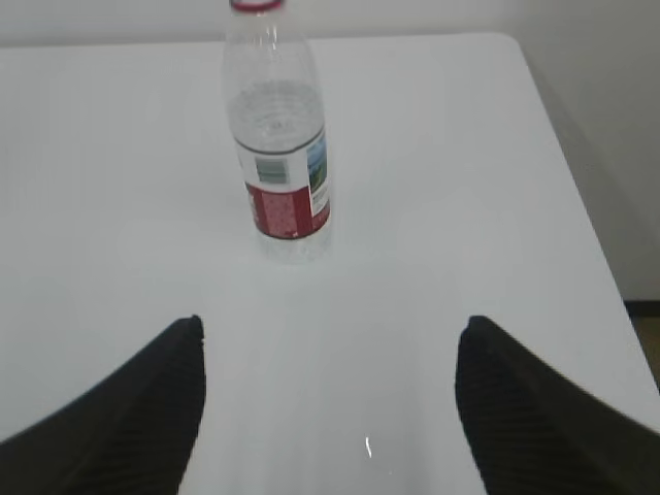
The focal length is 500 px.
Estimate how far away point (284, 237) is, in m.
0.40
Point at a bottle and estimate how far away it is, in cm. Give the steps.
Pixel: (273, 102)
Edges: (232, 133), (324, 120)
Size in the image = sqrt((324 - 232)^2 + (133 - 120)^2) = 93 px
Real size: about 6.0 cm
Depth = focal length * real size / size in the image = 500 * 6.0 / 93 = 32.3 cm
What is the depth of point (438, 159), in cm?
49.1
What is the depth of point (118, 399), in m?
0.08
